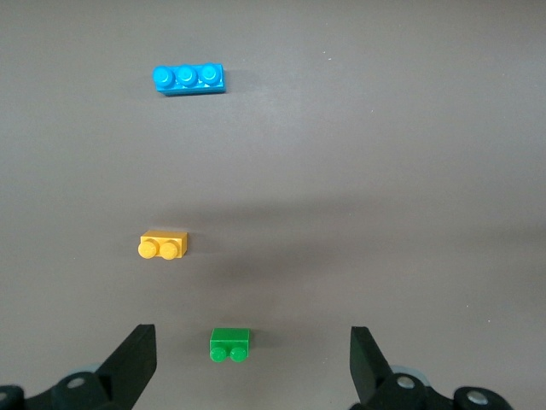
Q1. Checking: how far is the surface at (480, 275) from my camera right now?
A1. The z-distance from the camera to the surface at (480, 275) is 572 mm.

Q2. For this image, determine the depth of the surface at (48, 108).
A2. The surface at (48, 108) appears at a camera distance of 493 mm.

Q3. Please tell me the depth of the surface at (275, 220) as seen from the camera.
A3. The distance from the camera to the surface at (275, 220) is 540 mm.

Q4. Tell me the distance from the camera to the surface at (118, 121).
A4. The surface at (118, 121) sits 500 mm from the camera.

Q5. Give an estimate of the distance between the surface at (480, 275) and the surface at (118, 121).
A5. The surface at (118, 121) lies at a distance from the surface at (480, 275) of about 651 mm.

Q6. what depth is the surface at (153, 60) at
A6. The camera is separated from the surface at (153, 60) by 486 mm.

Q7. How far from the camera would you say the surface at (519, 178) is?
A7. Looking through the camera, the surface at (519, 178) is about 543 mm away.

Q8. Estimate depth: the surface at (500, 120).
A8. Looking through the camera, the surface at (500, 120) is about 524 mm away.

